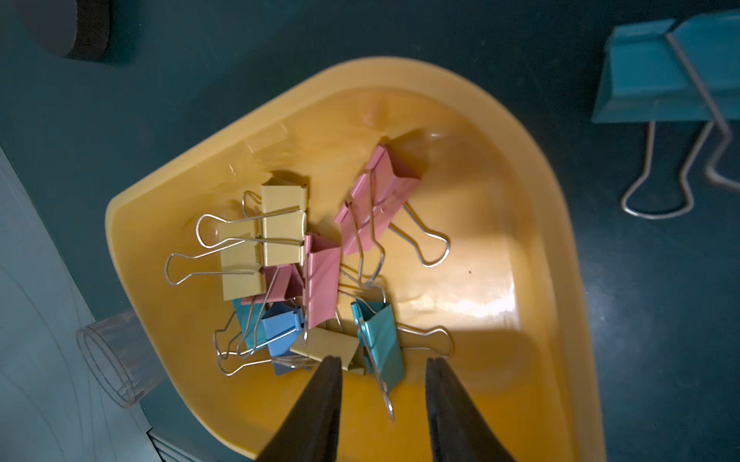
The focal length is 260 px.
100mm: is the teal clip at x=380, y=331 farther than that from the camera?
yes
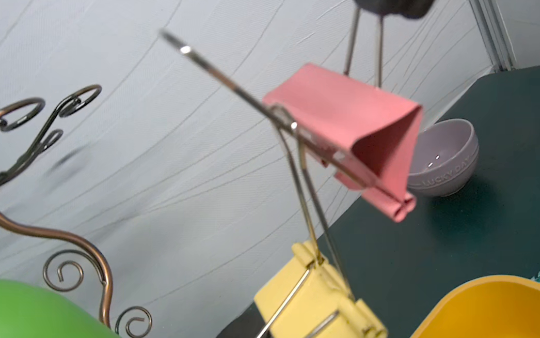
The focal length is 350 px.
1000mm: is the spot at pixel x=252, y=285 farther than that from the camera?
no
